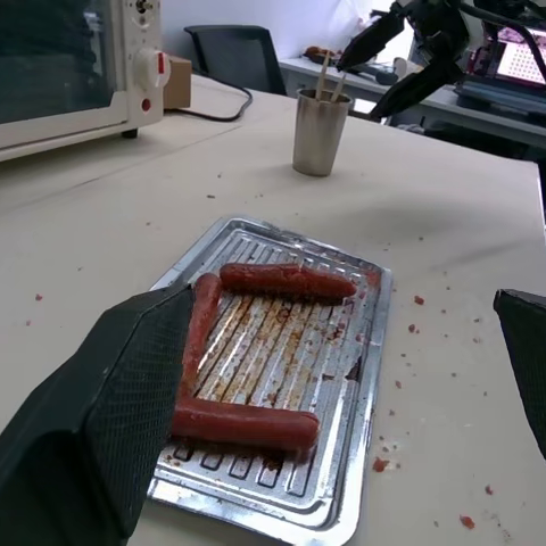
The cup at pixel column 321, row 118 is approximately 4.9 centimetres in width.
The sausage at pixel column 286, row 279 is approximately 2.1 centimetres in width.
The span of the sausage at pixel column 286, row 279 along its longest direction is 9.0 centimetres.
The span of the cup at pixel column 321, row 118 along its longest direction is 9.6 centimetres.
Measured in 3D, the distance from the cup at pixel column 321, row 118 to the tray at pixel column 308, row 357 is 31.2 centimetres.
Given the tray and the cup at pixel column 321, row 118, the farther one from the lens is the cup.
